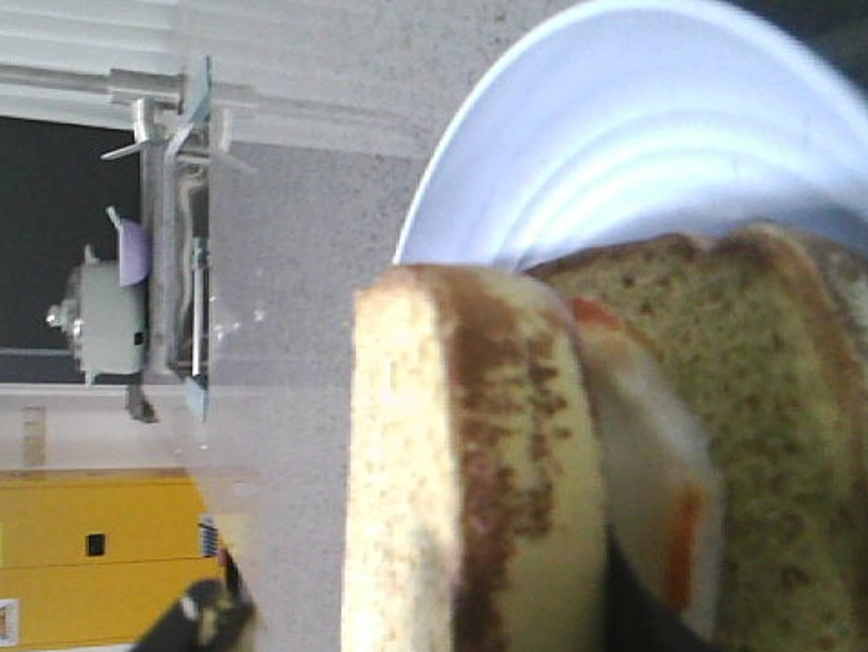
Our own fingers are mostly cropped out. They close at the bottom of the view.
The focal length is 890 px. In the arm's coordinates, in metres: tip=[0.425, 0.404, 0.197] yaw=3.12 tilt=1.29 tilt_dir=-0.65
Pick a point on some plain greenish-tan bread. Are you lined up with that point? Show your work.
Plain greenish-tan bread: at (474, 567)
Going straight down, the gripper lands at: (413, 642)
Gap right in the picture ~ 0.022 m
Gap up in the picture ~ 0.008 m
Picture right, in the arm's axes = (cos(yaw), sin(yaw)) = (cos(3.12), sin(3.12)) = (-1.000, 0.022)
Picture up, in the arm's axes = (-sin(yaw), cos(yaw)) = (-0.022, -1.000)
Move = gap right * picture right + gap up * picture up = 0.022 * (-1.000, 0.022) + 0.008 * (-0.022, -1.000) = (-0.022, -0.008) m
Target = tip + move = (0.425, 0.404) + (-0.022, -0.008) = (0.403, 0.396) m
Distance to move = sqrt((-0.022)**2 + (-0.008)**2) = 0.023 m
Lined up (within 0.02 m)? 0.023 >= 0.02, so no
